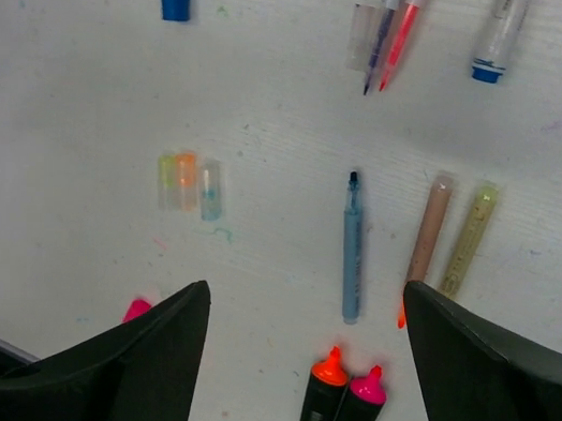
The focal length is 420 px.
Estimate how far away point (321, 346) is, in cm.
31.1
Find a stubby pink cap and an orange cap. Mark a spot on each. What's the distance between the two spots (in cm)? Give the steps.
Stubby pink cap: at (367, 388), depth ≈ 29.4 cm
Orange cap: at (328, 372), depth ≈ 30.0 cm
Gap in the image plane ≈ 2.8 cm
Depth gap = 30.0 - 29.4 = 0.6 cm
Straight-line distance = √(gap in the image plane² + depth gap²) = √(2.8² + 0.6²) = 2.9 cm
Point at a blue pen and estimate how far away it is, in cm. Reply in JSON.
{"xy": [355, 209], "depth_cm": 25.8}
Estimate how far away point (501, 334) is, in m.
0.093
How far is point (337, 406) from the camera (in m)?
0.310
